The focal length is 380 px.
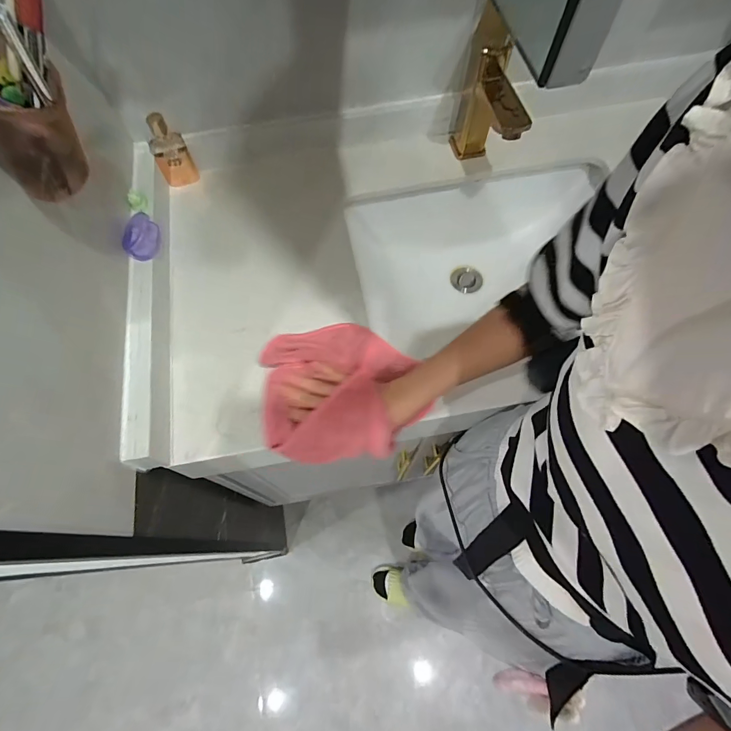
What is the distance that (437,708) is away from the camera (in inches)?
39.86

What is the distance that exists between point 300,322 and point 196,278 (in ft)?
0.554

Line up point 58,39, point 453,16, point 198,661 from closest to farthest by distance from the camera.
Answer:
1. point 58,39
2. point 453,16
3. point 198,661

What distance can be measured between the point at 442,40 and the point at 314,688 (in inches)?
57.06

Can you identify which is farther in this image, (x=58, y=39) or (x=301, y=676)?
(x=301, y=676)

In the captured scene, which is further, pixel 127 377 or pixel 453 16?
pixel 453 16

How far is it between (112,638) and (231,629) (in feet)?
1.350

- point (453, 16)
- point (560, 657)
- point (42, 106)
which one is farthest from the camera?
point (453, 16)

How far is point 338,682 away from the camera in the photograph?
1.017 metres

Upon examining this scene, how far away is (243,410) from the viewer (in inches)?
18.56

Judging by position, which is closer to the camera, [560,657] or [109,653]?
[560,657]

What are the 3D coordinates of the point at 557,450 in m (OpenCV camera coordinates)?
(0.134, 0.061, 0.272)

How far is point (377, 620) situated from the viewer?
3.581 feet

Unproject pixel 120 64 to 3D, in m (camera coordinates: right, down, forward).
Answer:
(-0.331, -0.400, 0.532)

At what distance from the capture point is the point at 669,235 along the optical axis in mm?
179

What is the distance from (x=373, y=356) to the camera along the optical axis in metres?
0.490

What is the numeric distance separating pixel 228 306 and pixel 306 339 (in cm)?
13.0

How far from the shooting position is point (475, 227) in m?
0.747

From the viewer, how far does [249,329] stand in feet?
1.722

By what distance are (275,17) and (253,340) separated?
412 mm

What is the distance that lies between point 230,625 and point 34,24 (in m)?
1.273

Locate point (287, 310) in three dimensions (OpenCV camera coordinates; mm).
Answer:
(-110, -74, 539)

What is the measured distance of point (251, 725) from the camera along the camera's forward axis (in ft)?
3.108
